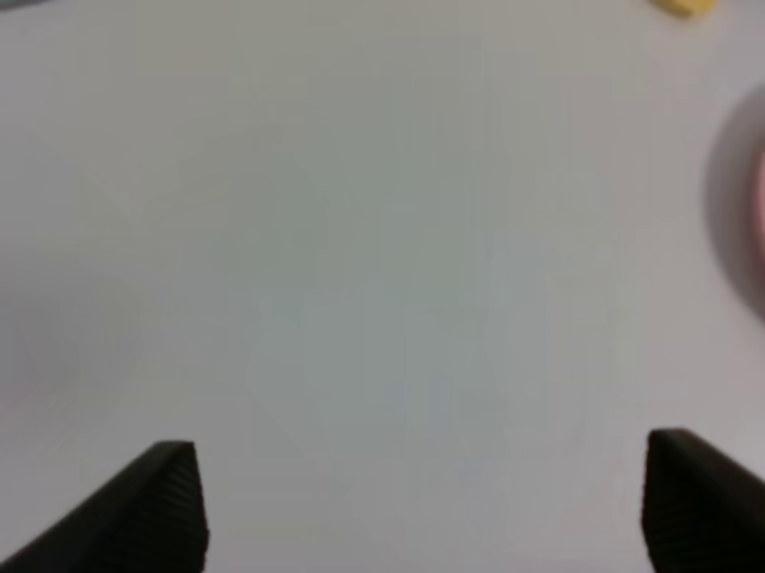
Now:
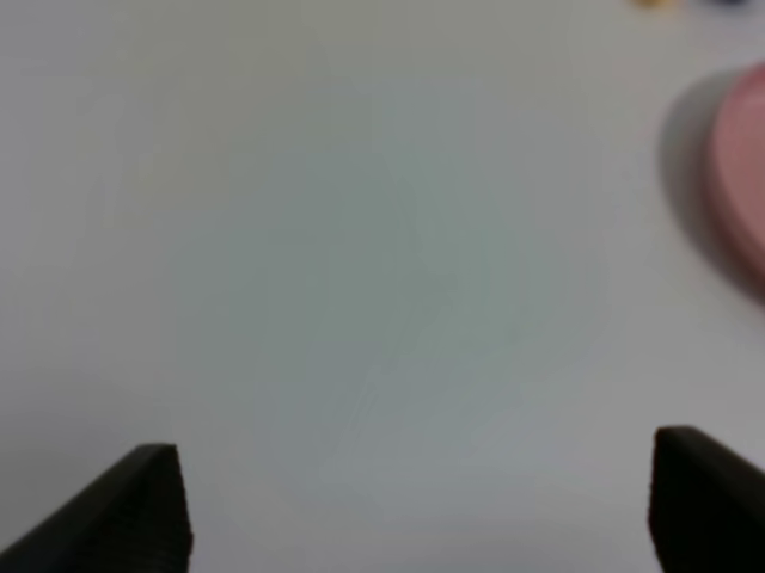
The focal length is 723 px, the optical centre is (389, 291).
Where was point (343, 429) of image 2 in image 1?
out of view
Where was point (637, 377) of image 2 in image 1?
hidden
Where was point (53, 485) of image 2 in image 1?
out of view
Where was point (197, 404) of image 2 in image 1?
out of view
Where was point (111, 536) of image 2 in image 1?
on the gripper
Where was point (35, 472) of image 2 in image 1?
out of view
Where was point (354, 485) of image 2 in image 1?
out of view
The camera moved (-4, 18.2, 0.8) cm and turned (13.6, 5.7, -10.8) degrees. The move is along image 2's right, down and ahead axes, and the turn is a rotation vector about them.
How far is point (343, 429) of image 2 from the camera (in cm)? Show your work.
In image 1: out of view, so can't triangulate
Depth ≈ 35.4 cm
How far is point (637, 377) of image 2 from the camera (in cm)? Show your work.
In image 1: hidden, so can't triangulate
Depth ≈ 40.4 cm
